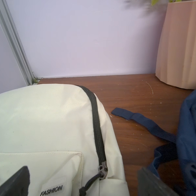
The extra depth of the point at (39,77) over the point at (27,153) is 0.358m.
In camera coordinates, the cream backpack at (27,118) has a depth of 0.228m.
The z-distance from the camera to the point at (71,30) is 0.430m.
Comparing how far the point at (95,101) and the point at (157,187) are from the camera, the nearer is the point at (157,187).
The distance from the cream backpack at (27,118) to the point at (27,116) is 0.007m.
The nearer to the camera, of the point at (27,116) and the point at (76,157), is the point at (76,157).
